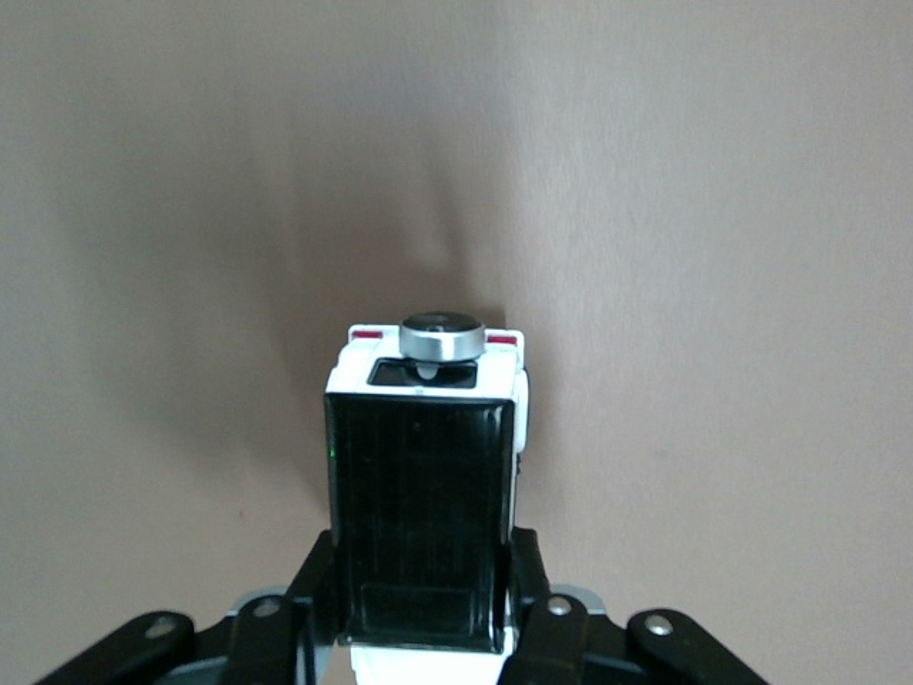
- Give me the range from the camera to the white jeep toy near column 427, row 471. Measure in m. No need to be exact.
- Approximately 0.12 m
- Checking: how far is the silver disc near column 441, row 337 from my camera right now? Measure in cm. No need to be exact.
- Approximately 13 cm
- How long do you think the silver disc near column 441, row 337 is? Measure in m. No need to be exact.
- Approximately 0.02 m
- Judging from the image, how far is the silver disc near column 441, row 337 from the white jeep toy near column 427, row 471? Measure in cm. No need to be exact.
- Approximately 3 cm
